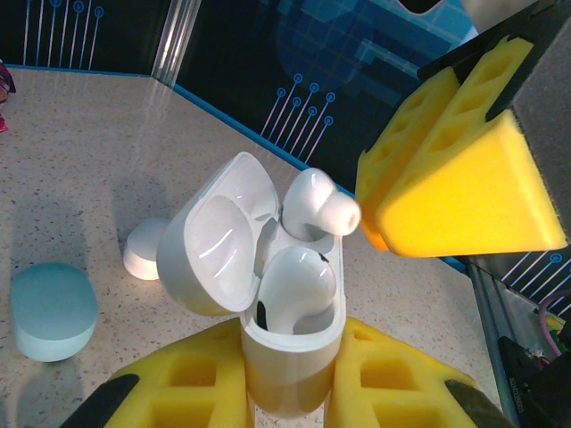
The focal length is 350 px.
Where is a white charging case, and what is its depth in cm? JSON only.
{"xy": [219, 245], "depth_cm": 6.8}
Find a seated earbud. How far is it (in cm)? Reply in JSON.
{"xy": [298, 285], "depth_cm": 6.6}
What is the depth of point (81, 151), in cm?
37.3
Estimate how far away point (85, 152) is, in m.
0.374
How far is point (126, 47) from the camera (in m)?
0.644
